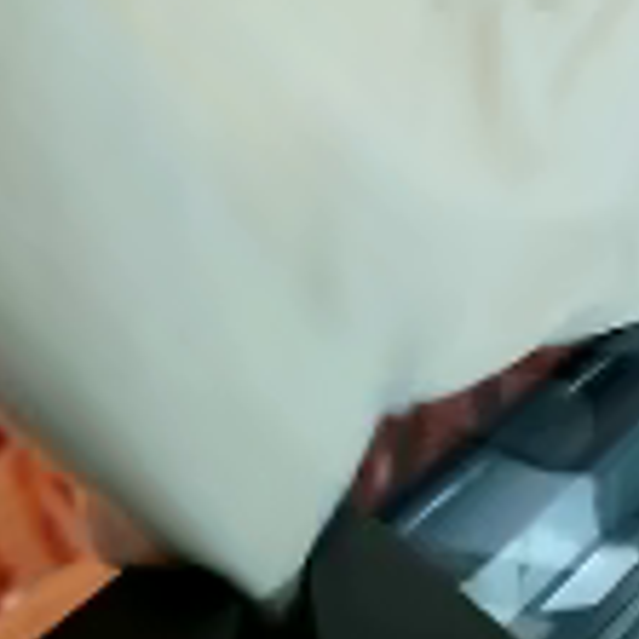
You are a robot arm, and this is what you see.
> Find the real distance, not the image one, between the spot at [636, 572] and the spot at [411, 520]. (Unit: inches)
Around 6.5 in, point to point.
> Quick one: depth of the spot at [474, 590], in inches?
It's roughly 18.4 in from the lens.
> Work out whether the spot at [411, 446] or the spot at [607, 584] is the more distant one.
That's the spot at [607, 584].
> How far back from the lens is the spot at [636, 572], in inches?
23.0 in.
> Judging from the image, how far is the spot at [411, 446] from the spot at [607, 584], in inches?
About 5.9 in.
